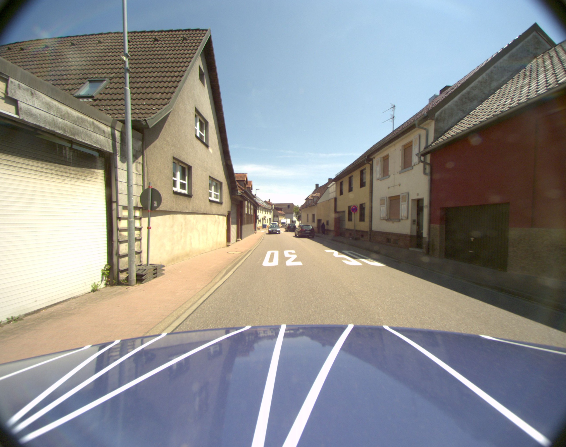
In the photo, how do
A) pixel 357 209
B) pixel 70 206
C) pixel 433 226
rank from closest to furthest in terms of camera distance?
1. pixel 70 206
2. pixel 433 226
3. pixel 357 209

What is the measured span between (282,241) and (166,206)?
12.3m

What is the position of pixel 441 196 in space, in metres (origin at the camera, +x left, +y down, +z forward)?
(-6.58, -1.22, 8.31)

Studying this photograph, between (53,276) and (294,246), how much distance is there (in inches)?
455

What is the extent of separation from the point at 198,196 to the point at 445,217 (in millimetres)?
10504

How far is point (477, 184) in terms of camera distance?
681 cm

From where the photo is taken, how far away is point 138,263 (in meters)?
5.34

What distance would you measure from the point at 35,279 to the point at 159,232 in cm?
293

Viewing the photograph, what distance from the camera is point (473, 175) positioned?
6.98 meters

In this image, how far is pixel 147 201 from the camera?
5.04 metres

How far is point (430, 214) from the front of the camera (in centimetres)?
885

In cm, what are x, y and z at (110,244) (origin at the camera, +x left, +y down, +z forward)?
(397, 44, 453)

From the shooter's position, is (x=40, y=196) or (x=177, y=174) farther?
(x=177, y=174)

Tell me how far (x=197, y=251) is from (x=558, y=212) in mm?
11285

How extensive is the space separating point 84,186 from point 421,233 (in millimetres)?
12654

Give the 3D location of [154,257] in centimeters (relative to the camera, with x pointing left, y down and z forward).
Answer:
(389, 96, 596)

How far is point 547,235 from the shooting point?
5.10 meters

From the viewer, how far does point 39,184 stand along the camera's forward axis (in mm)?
3445

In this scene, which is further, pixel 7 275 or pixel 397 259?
pixel 397 259

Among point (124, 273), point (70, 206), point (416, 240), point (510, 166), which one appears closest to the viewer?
point (70, 206)

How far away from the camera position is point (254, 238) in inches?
813

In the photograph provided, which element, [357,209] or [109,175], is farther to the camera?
[357,209]

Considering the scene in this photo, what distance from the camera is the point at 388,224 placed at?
487 inches
